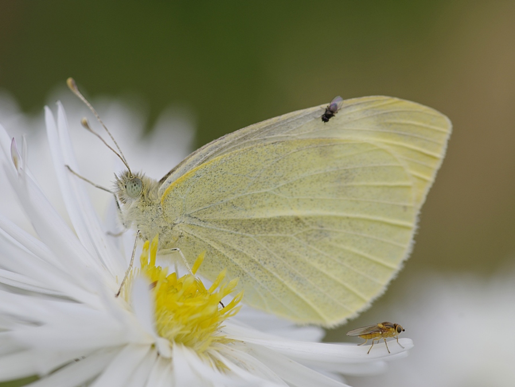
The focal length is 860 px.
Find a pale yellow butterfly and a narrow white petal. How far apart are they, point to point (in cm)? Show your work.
Pale yellow butterfly: pixel (301, 204), depth ~ 7.9 cm
Narrow white petal: pixel (313, 348), depth ~ 6.6 cm
Difference across the image ~ 1.1 cm
Depth difference = 7.9 - 6.6 = 1.3 cm
Straight-line distance = sqrt(difference across the image**2 + depth difference**2) = sqrt(1.1**2 + 1.3**2) = 1.7 cm
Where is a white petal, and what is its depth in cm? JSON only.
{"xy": [80, 197], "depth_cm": 7.2}
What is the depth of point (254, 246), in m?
0.077
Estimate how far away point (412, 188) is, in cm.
7.9
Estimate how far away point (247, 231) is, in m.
0.077
